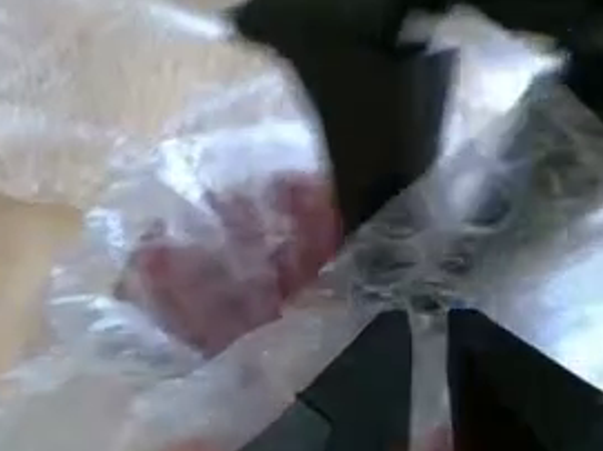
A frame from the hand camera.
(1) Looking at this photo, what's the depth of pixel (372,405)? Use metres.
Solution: 0.073 m
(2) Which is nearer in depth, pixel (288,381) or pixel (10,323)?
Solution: pixel (288,381)
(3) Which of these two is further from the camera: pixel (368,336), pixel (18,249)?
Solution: pixel (18,249)
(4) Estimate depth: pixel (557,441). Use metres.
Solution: 0.064 m
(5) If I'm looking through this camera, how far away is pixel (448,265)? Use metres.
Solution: 0.120 m
